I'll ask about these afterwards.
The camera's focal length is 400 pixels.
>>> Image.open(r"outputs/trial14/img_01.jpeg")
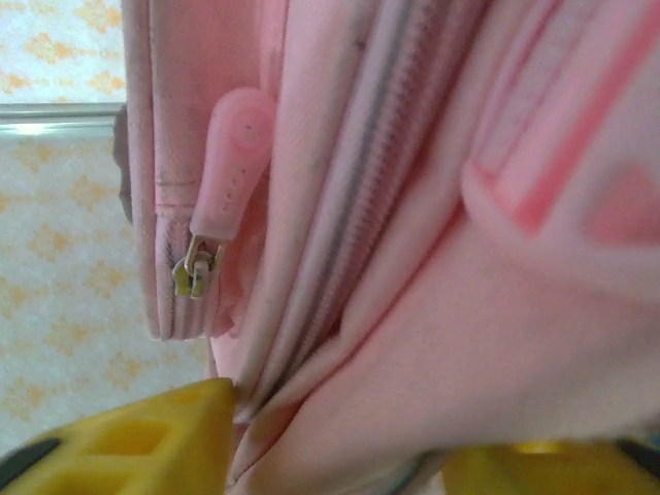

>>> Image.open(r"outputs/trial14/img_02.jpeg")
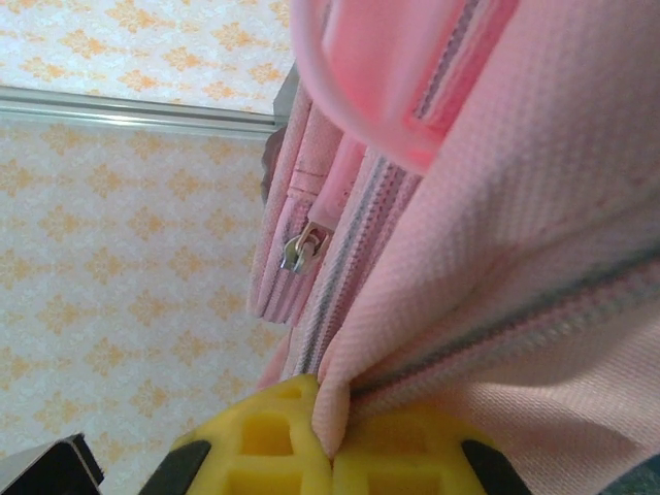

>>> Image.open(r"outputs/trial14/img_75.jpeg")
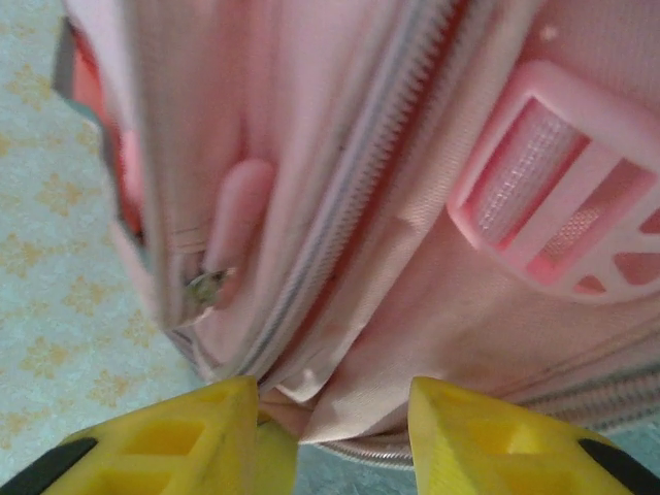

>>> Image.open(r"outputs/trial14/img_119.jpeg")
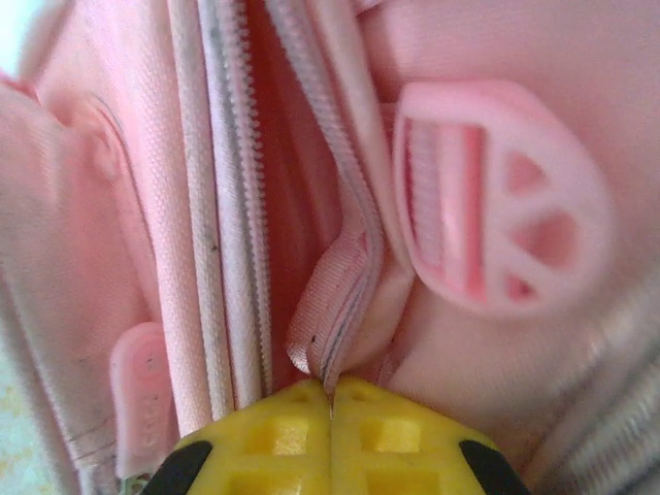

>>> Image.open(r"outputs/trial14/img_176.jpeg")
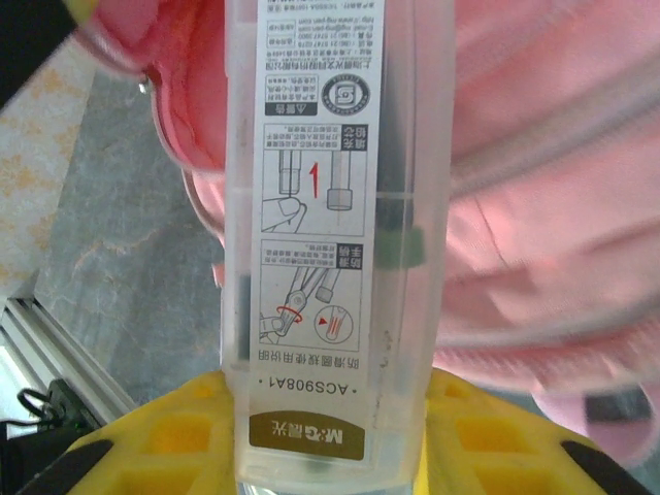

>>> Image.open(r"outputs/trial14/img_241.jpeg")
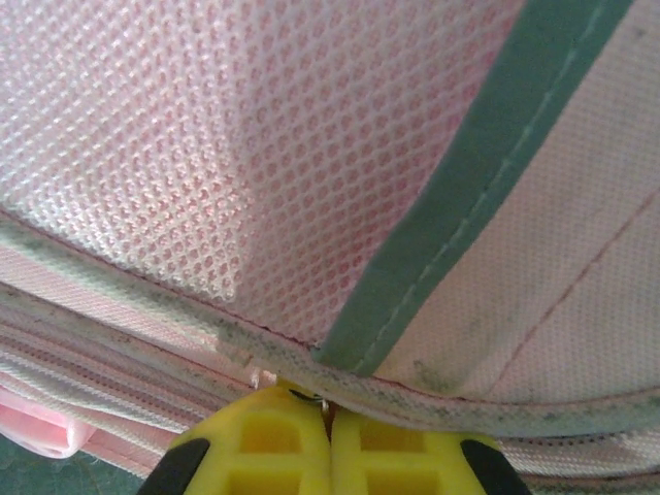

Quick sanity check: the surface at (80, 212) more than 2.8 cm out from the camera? Yes.
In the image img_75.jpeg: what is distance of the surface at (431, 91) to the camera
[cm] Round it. The surface at (431, 91) lies at roughly 7 cm from the camera.
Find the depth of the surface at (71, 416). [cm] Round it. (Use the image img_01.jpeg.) The surface at (71, 416) is at a depth of 57 cm.
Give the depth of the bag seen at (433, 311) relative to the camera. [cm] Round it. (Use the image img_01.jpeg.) The bag seen at (433, 311) lies at roughly 7 cm from the camera.
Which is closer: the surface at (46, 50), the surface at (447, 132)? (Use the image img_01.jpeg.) Looking at the surface at (46, 50) and the surface at (447, 132), what sits nearer the lens is the surface at (447, 132).
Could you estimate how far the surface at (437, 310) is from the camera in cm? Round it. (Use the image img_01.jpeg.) Seen from the camera, the surface at (437, 310) lies at a depth of 7 cm.
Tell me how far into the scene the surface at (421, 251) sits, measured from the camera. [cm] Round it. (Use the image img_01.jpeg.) The surface at (421, 251) is at a depth of 7 cm.
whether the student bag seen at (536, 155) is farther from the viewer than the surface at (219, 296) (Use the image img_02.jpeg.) No.
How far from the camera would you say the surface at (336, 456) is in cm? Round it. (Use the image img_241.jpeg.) The distance between the lens and the surface at (336, 456) is 6 cm.
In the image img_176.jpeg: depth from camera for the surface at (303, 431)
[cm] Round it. In camera coordinates, the surface at (303, 431) has a depth of 8 cm.
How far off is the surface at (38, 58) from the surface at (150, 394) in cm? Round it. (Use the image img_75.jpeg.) The direct distance between the surface at (150, 394) and the surface at (38, 58) works out to 49 cm.
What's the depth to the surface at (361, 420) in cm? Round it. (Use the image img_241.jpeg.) From where the picture was taken, the surface at (361, 420) is about 7 cm away.
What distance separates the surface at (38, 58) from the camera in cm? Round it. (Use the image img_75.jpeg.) The camera sees the surface at (38, 58) at a depth of 52 cm.
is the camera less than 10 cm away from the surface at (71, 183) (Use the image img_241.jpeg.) Yes.
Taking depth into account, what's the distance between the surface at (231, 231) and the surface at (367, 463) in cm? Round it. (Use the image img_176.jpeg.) The distance from the surface at (231, 231) to the surface at (367, 463) is 5 cm.
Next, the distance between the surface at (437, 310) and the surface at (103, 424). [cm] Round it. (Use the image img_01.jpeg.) The Euclidean distance from the surface at (437, 310) to the surface at (103, 424) measures 6 cm.
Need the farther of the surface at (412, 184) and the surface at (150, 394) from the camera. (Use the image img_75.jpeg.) In terms of distance to the camera, between the surface at (412, 184) and the surface at (150, 394) the larger belongs to the surface at (150, 394).
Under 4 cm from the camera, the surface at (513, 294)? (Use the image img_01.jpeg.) No.
